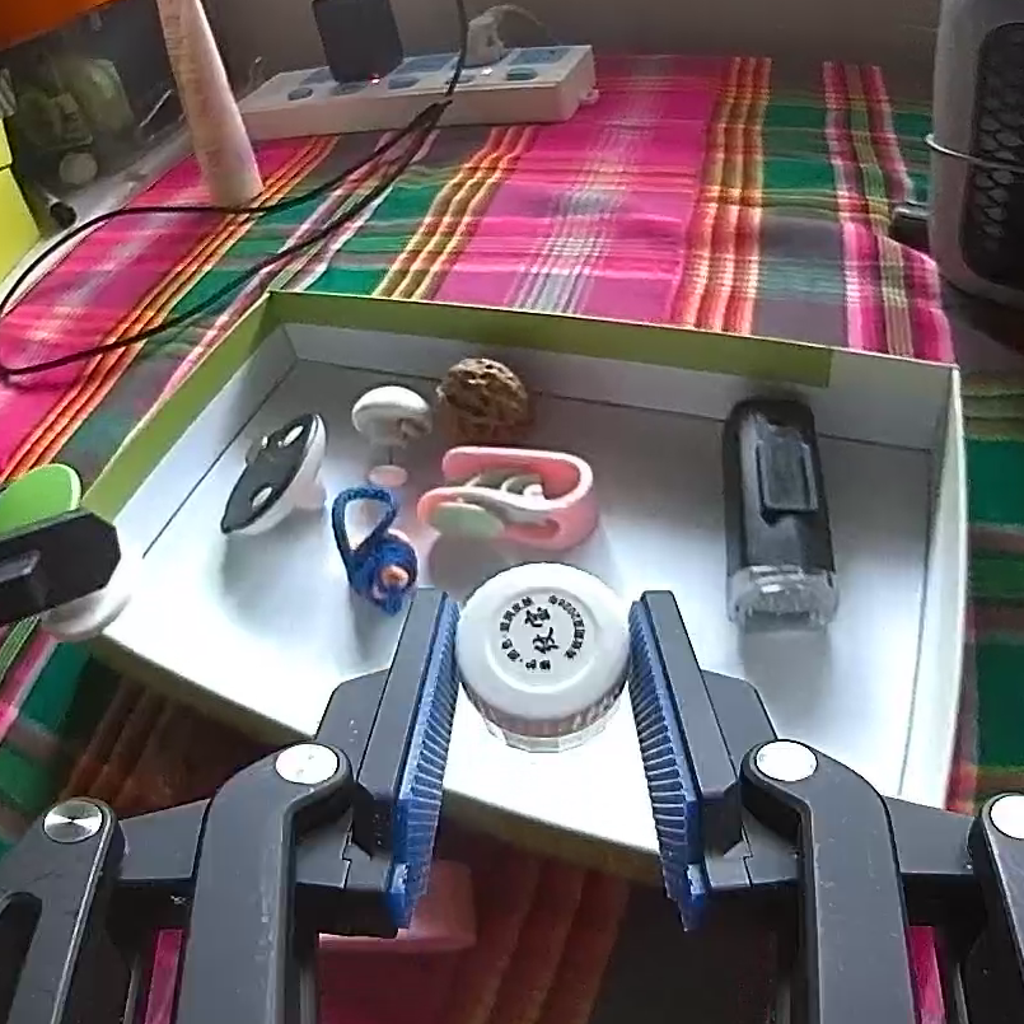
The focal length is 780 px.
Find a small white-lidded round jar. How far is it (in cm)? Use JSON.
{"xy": [542, 646], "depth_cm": 11.1}
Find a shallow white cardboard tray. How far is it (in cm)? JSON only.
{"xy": [949, 583], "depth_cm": 15.9}
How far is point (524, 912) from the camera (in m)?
0.15
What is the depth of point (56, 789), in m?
0.18
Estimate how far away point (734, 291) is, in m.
0.30
